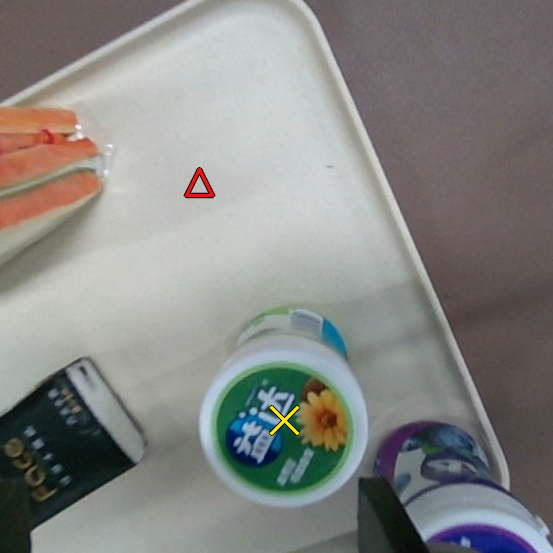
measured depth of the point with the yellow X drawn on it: 18.4 cm
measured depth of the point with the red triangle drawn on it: 25.9 cm
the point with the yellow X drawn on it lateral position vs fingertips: 2.5 cm right
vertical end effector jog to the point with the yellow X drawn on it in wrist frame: 0.7 cm up
